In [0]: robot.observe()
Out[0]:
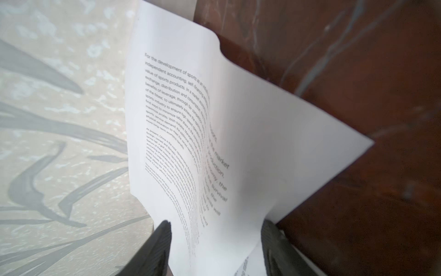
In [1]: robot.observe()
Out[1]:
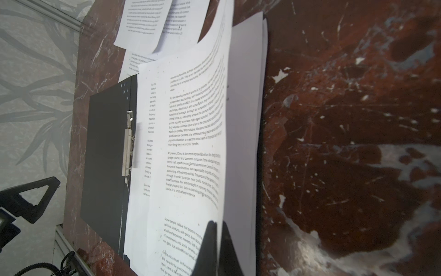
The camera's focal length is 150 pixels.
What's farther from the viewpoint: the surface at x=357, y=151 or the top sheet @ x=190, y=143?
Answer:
the top sheet @ x=190, y=143
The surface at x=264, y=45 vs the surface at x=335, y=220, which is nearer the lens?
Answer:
the surface at x=335, y=220
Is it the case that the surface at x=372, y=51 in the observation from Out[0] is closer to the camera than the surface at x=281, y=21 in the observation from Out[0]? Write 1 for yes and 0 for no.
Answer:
1
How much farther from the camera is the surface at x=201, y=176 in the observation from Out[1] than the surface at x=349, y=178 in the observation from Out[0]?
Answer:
12 cm
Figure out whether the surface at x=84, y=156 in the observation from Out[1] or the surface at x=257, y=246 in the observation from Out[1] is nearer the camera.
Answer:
the surface at x=257, y=246 in the observation from Out[1]
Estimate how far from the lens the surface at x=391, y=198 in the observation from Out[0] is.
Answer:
5 cm
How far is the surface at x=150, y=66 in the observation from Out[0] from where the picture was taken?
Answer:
15 cm
